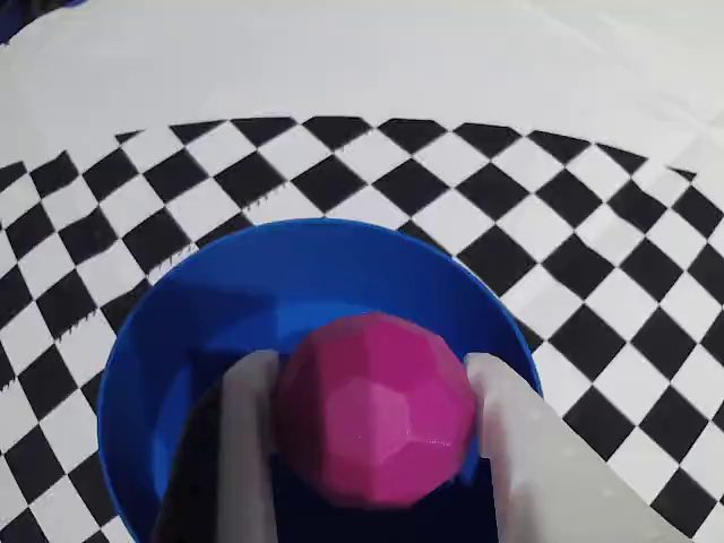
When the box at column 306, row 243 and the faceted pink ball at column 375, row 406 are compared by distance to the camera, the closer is the faceted pink ball.
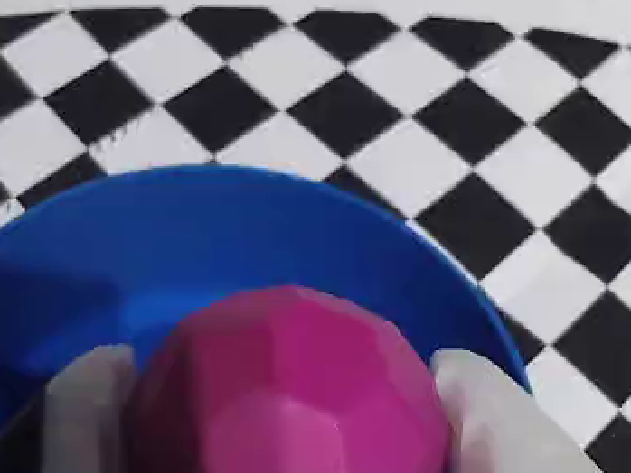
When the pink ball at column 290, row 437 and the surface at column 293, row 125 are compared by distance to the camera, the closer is the pink ball at column 290, row 437.
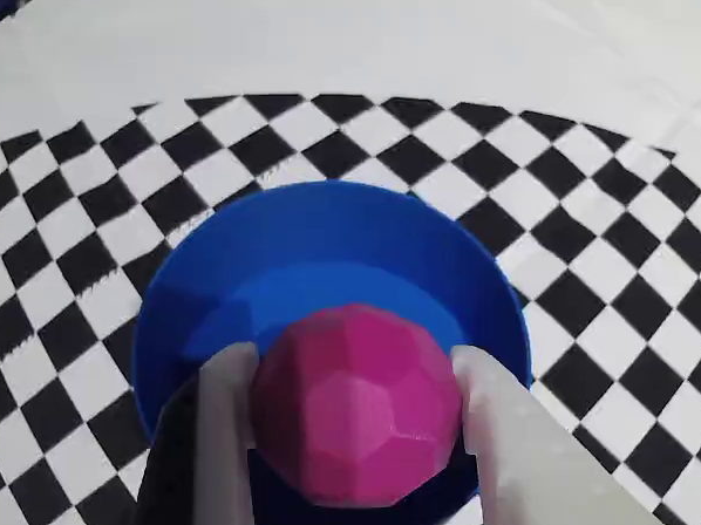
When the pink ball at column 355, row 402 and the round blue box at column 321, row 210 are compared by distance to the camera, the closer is the pink ball.
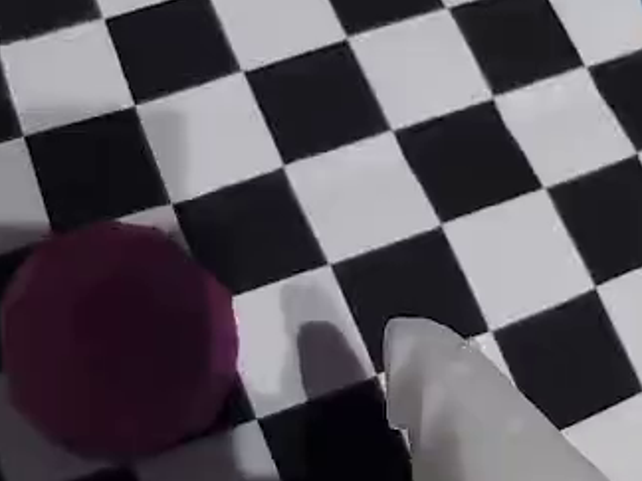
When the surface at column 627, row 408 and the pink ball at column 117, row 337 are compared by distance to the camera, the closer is the pink ball at column 117, row 337.
